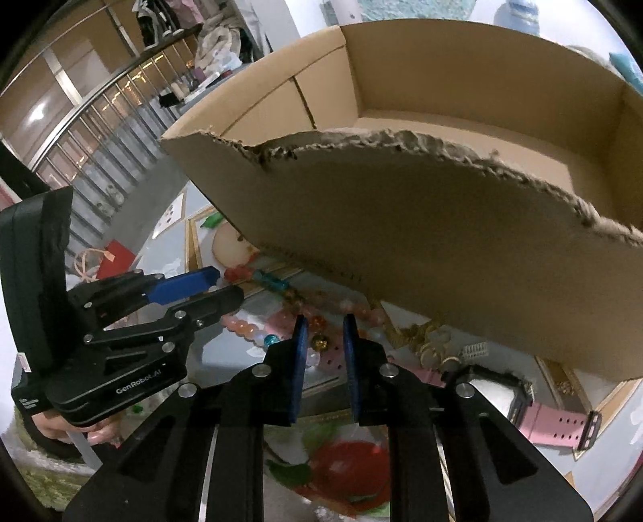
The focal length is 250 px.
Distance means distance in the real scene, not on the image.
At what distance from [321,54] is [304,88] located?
0.042m

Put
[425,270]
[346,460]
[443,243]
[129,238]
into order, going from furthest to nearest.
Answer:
[129,238], [346,460], [425,270], [443,243]

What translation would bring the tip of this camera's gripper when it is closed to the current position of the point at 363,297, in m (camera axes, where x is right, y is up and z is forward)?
(0.020, 0.017, 0.019)

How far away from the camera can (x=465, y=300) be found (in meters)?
0.091

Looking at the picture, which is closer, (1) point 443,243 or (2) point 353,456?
(1) point 443,243

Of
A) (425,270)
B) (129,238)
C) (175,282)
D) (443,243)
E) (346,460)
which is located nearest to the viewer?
(443,243)

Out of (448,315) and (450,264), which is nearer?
(450,264)

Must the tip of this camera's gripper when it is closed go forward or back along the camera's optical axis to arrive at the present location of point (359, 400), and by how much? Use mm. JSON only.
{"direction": "back", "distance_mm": 59}

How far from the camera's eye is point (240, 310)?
177 mm

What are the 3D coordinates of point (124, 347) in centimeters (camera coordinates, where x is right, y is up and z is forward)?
(-9.3, -3.8, 8.0)

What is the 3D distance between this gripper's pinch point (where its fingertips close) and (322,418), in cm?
5.6

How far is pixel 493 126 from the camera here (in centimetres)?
18.7

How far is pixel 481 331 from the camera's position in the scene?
0.114 metres

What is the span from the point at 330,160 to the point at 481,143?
21.5 centimetres

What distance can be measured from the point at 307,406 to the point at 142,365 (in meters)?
0.101

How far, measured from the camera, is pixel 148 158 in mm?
1744

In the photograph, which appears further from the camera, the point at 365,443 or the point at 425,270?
the point at 365,443

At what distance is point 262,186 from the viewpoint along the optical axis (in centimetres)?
8.4

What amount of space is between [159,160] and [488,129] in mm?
2575

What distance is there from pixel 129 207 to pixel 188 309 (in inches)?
90.35

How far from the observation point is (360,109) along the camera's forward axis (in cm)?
23.4

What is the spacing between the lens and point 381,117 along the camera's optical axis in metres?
0.232

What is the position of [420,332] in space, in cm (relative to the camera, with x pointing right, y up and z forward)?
(5.3, -3.9, 13.1)

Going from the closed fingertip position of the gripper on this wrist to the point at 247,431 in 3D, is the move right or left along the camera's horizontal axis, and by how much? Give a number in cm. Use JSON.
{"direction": "left", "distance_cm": 2.2}

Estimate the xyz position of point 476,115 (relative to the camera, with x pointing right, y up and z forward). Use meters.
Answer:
(0.154, 0.155, 0.189)

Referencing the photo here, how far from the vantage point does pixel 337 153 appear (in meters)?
0.051

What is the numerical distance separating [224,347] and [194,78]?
194.8cm
